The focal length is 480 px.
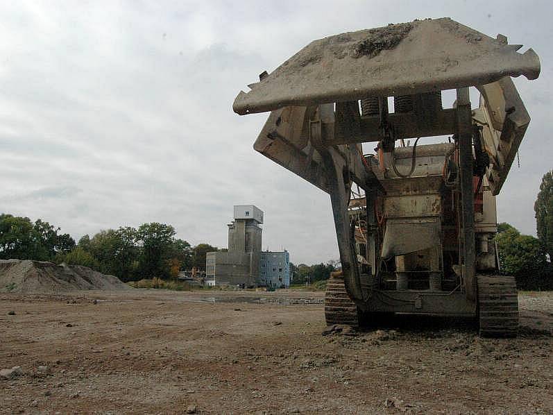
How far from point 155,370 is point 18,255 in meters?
52.3

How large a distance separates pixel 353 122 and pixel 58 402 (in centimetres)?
362

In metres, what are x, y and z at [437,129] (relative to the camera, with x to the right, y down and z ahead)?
(1.64, -0.79, 4.84)

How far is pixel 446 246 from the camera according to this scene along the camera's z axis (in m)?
7.15

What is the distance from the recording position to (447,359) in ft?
14.9

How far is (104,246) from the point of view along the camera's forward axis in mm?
59312

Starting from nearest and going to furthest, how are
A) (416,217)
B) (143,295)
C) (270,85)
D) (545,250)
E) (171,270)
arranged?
1. (270,85)
2. (416,217)
3. (143,295)
4. (545,250)
5. (171,270)

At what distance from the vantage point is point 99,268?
171 feet

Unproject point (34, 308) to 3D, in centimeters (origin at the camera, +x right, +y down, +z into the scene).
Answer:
(-603, 251, 1186)

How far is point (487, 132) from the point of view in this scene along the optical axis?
570 cm

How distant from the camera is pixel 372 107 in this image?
4.90 m

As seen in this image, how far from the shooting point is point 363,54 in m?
4.11

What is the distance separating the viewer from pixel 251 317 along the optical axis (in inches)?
367

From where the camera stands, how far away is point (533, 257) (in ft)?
131

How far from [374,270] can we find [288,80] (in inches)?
153

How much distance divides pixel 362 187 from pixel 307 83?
3.18 metres

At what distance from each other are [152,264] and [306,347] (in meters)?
55.4

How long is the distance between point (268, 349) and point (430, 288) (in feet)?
9.23

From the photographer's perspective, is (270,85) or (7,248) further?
(7,248)

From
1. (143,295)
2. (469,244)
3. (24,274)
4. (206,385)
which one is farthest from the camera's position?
(24,274)

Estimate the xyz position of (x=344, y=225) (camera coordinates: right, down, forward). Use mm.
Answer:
(800, 208, 5609)

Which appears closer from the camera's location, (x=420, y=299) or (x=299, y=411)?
(x=299, y=411)

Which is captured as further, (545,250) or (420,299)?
(545,250)
